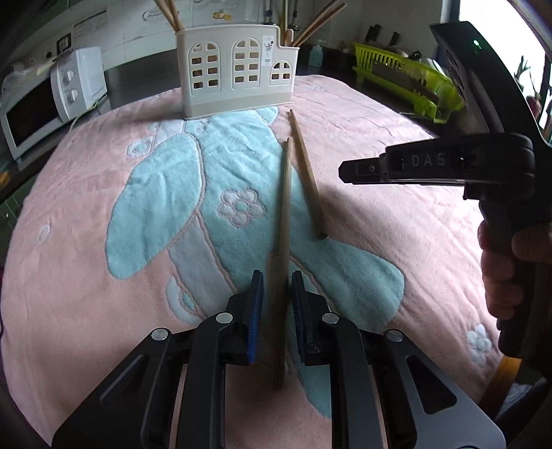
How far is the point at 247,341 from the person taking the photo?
0.225ft

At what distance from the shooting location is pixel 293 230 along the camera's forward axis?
0.512ft

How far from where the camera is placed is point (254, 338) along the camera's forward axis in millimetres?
71

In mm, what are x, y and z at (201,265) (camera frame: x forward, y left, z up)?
(132, 51, -28)

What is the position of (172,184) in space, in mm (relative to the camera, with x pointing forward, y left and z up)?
(178, 98, 36)

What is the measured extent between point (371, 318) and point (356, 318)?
0.033 ft

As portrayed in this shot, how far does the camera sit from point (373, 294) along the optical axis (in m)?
0.127

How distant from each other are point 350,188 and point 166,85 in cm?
93.1

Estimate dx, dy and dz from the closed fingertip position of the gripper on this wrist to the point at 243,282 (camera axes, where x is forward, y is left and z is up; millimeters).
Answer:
(-2, 21, -2)

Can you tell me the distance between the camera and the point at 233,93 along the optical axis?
274mm

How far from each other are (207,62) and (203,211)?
0.223 metres

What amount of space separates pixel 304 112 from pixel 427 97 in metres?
0.509

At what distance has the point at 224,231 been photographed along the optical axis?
15.2 cm

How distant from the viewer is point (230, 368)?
9.3 centimetres

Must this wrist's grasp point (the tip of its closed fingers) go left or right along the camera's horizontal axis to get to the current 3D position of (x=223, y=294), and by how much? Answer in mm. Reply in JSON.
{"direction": "left", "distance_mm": 33}

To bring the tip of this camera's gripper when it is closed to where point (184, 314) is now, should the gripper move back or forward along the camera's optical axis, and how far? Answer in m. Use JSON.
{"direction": "back", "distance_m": 0.021}

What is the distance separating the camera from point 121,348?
0.282ft

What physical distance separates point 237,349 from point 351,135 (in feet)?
0.945

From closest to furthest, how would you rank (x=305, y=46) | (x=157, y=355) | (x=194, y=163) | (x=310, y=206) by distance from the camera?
(x=157, y=355) → (x=310, y=206) → (x=194, y=163) → (x=305, y=46)

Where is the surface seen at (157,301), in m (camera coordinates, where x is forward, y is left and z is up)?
(0.111, 0.075, -0.049)

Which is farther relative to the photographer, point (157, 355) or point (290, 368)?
point (290, 368)

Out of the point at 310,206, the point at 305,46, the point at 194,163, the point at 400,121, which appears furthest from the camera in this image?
the point at 305,46

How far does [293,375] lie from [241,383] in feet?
0.093

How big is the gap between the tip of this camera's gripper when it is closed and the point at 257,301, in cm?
3.7

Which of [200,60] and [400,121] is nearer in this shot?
[200,60]

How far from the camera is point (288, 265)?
0.139 metres

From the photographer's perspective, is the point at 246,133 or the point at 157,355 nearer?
the point at 157,355
